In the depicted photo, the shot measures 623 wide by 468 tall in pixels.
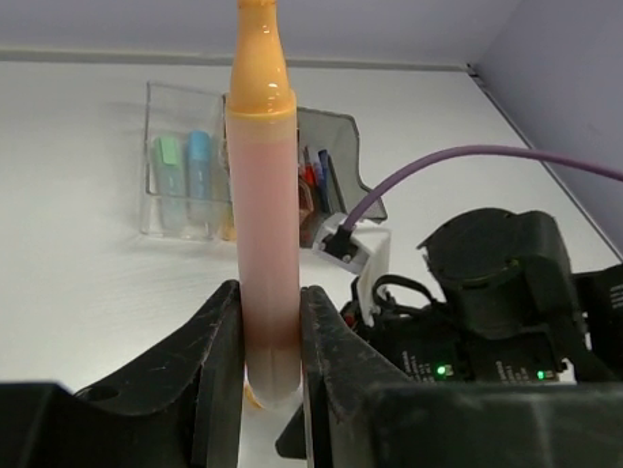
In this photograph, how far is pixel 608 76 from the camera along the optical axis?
0.818 m

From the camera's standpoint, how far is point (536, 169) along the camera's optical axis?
2.775 ft

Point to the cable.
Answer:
(495,150)

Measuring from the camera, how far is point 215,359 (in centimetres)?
9.2

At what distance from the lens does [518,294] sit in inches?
11.29

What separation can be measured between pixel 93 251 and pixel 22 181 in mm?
100

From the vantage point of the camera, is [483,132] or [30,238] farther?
[483,132]

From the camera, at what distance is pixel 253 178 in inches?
4.07

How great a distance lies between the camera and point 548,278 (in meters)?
0.275

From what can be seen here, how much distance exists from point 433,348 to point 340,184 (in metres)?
0.316

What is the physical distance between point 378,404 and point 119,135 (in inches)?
23.14

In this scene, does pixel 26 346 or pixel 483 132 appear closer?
pixel 26 346

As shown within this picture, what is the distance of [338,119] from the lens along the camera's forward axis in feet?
2.059

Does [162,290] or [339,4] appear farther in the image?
[339,4]

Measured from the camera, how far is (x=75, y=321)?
0.432 meters

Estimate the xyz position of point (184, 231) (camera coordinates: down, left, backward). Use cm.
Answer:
(-0.2, 12.6, -52.2)

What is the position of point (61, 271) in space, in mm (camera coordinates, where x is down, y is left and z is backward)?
(32, 217, -453)

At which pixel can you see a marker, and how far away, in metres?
[265, 174], 0.103 metres

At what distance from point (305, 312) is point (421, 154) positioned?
665 millimetres
